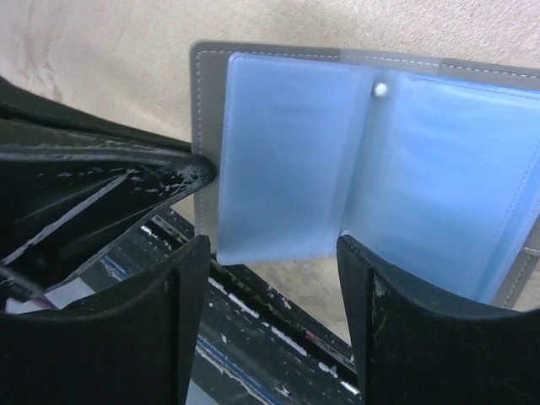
Tell me by how much the point at (x=267, y=375) is farther from the camera than the point at (x=369, y=147). Roughly is fine. Reply in plain English. 10 centimeters.
Find the distance between the point at (x=369, y=147) and the point at (x=136, y=228). Roughly is fine. Reply in plain English. 11 centimeters
Taking 20 centimeters as the threshold, is the point at (x=51, y=250) beyond it from the camera? Answer yes or no. No.
Work out how far the point at (x=447, y=18) is from the point at (x=57, y=268). Roughly is fine. Reply in plain English. Looks like 18 centimeters.
I want to know how far the point at (x=136, y=228) is from the camera. Roughly is fine. Reply in plain English. Its depth is about 14 centimeters.
Checking: how far is the point at (x=427, y=233) from my camera right now? Roughly is fine. Reply in plain English. Its depth is about 14 centimeters.
